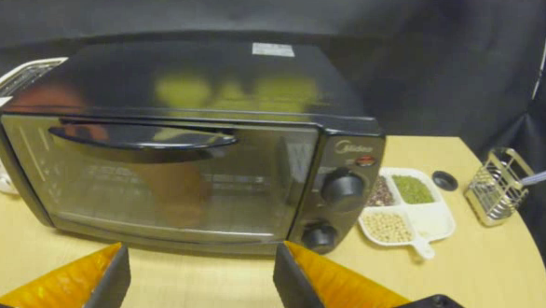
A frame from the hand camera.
1. Which of pixel 333,54 and pixel 113,226 is at the front, depth-wise?
a: pixel 113,226
b: pixel 333,54
a
2. Tell me how far into the scene pixel 184,134 sits, measured from the camera.
a: 19 centimeters
b: 13 centimeters
a
3. Is pixel 253,94 out past 17 centimeters from the camera?
a: Yes
b: No
a
4. How far is pixel 0,215 from where the picture was taken?
a: 29 centimeters
b: 14 centimeters
c: 60 centimeters
d: 122 centimeters
a
5. What is the depth value of pixel 457,60?
a: 59 centimeters
b: 21 centimeters
c: 12 centimeters
d: 35 centimeters
a
6. Pixel 259,296 — depth?
a: 7 centimeters
b: 14 centimeters
c: 28 centimeters
c
7. Estimate the real-world distance between pixel 0,215 and pixel 259,296.
a: 72 centimeters
b: 37 centimeters
b
